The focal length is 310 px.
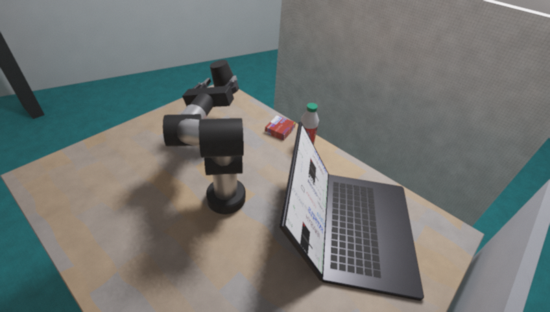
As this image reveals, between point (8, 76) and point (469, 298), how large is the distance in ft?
8.750

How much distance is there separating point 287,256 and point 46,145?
208.0 centimetres

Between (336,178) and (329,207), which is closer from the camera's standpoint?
(329,207)

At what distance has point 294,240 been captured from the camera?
0.588 metres

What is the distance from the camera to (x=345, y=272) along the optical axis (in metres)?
0.682

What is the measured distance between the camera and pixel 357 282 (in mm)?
666

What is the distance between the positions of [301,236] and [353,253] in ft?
0.563

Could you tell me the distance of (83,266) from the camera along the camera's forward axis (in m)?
0.664

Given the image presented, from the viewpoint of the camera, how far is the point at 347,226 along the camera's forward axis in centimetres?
76.9

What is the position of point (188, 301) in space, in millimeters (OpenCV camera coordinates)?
(-174, 293, 626)

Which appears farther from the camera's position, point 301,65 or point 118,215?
point 301,65

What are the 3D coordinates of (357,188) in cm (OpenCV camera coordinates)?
(22.8, 8.9, 86.5)

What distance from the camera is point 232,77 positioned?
92.8cm

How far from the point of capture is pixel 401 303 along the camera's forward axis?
651 mm

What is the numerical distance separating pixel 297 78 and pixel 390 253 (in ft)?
3.112

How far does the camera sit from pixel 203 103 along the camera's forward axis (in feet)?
2.645

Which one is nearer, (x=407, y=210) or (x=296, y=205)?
(x=296, y=205)
